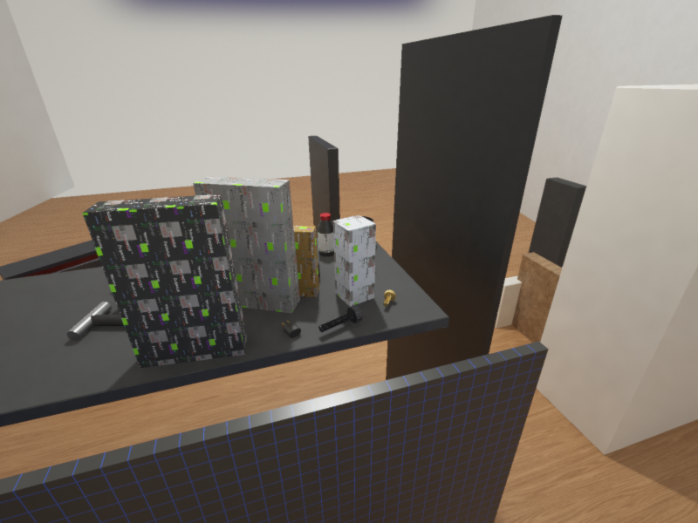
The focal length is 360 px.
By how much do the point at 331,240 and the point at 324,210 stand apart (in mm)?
1158

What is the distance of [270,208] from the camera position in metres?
0.73

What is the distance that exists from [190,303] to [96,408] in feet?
4.69

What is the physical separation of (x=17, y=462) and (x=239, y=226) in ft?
4.94

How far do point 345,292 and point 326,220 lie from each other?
11.34 inches

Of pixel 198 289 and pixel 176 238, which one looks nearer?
pixel 176 238

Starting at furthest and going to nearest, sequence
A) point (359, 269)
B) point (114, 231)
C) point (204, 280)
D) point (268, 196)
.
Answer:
point (359, 269)
point (268, 196)
point (204, 280)
point (114, 231)

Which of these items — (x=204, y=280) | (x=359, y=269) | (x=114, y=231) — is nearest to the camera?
(x=114, y=231)

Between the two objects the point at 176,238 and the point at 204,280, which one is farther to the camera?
the point at 204,280

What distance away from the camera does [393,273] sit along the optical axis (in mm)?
1009

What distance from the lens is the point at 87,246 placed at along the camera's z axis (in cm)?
184.6

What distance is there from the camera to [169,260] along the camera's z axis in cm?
60.2

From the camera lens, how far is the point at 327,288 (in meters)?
0.94

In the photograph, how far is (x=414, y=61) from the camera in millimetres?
1004

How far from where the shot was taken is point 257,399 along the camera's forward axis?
1.66m

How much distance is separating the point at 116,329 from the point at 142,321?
0.21m

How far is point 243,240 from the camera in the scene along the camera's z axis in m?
0.78

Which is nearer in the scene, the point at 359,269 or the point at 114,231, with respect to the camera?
the point at 114,231

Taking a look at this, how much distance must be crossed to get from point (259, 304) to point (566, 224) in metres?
2.46

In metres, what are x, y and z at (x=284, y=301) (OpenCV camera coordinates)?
(-0.149, 0.092, 0.829)

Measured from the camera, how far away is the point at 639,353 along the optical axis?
120.4 centimetres

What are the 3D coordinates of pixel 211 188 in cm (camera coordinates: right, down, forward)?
(-28.3, -15.0, 73.6)

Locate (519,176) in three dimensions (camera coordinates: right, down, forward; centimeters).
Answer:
(33.3, -16.6, 69.7)
